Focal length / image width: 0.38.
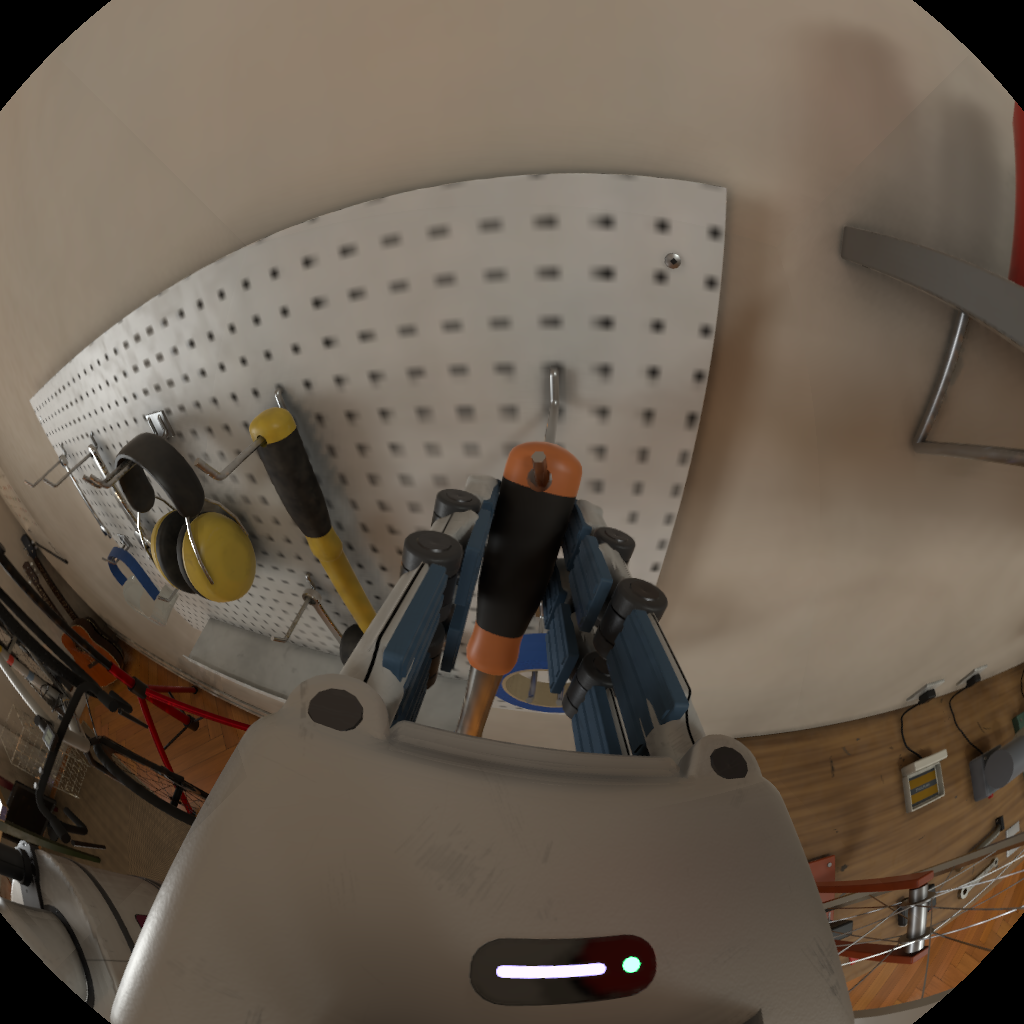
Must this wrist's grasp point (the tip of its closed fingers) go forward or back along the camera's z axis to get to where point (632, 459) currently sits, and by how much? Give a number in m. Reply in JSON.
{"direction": "forward", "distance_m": 0.073}

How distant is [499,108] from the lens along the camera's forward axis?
115mm

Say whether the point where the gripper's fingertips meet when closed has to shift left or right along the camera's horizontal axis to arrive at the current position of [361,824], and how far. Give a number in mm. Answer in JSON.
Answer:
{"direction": "left", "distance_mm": 20}

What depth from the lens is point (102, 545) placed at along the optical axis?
58.5 centimetres

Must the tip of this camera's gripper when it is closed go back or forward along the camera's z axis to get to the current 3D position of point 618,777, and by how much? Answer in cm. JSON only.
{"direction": "back", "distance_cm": 10.1}

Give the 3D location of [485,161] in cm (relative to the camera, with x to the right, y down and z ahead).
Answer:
(-1.3, -17.1, 13.7)

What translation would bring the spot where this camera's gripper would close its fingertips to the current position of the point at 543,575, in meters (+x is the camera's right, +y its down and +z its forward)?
(0.008, 0.005, 0.001)

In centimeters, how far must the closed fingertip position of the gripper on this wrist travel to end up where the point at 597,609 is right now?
4.7

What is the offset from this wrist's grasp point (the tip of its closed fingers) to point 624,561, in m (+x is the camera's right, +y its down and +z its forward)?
(0.034, -0.003, -0.021)

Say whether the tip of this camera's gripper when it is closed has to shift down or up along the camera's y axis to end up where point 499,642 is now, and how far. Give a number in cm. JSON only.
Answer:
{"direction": "down", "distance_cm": 3.6}

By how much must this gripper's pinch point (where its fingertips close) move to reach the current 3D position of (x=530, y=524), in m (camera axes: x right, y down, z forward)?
(0.003, -0.015, -0.006)

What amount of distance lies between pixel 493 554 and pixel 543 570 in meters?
0.020

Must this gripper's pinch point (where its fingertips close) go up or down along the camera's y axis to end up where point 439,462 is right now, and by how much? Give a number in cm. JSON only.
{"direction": "up", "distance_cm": 5.1}

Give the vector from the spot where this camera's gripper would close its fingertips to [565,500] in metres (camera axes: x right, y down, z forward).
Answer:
(0.016, -0.023, -0.007)

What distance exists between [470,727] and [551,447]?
14.3 cm

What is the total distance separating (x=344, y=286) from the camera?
0.560 ft

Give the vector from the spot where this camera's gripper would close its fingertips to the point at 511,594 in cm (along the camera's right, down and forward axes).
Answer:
(-0.4, 1.3, 0.3)

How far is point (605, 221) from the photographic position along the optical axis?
5.35 inches

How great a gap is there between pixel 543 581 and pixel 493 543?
2.4cm

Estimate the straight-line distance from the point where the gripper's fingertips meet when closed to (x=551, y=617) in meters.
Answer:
0.025
